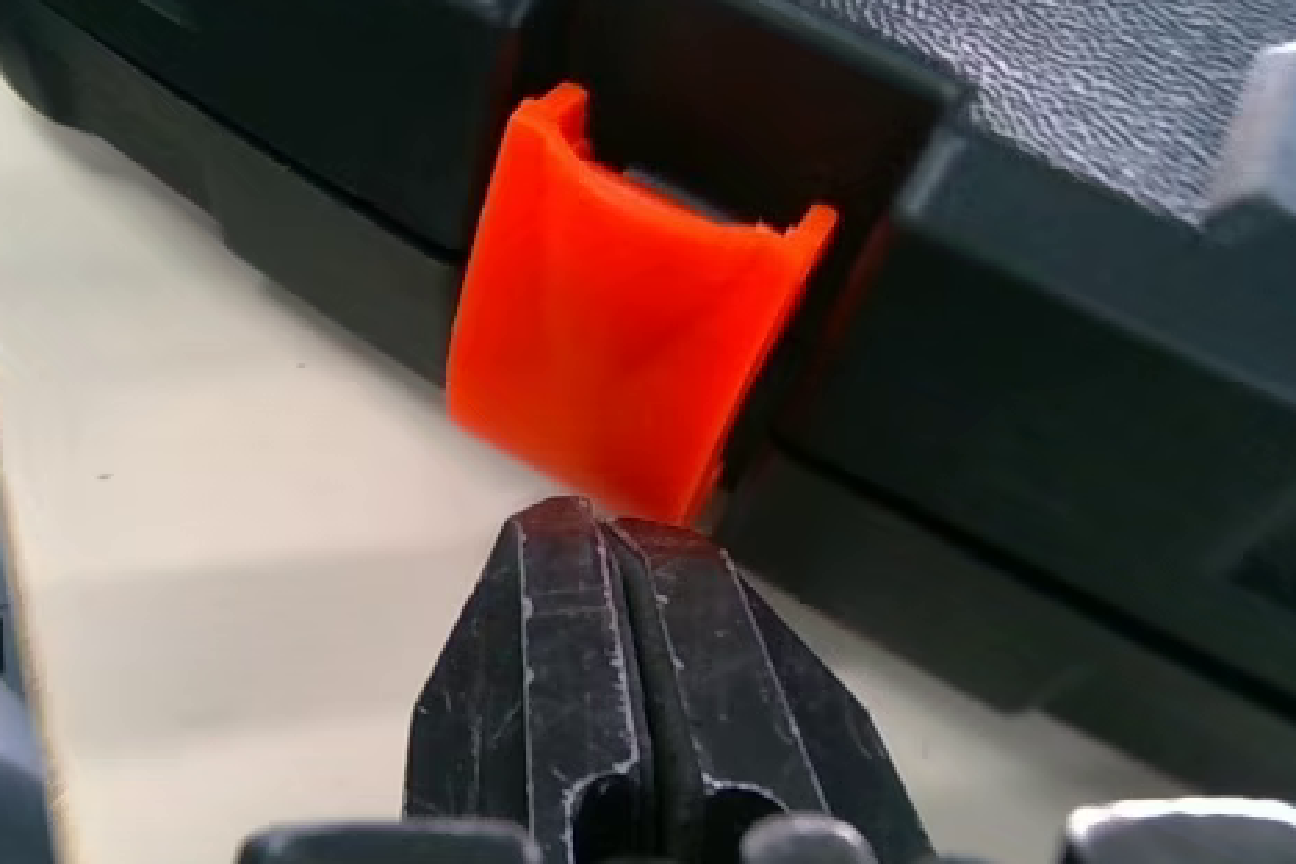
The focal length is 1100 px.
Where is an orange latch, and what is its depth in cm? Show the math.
Pixel: (624, 350)
Opposite edges: (475, 241), (756, 373)
Span in pixels = √((756 − 475)² + (373 − 241)²) = 310 px
Actual span ≈ 2.8 cm
Distance from the camera = focal length × actual span / span in pixels = 1100 × 2.8 / 310 = 9.9 cm
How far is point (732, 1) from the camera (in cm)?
9.2
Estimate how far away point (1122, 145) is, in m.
0.09
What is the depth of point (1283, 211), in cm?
7.9
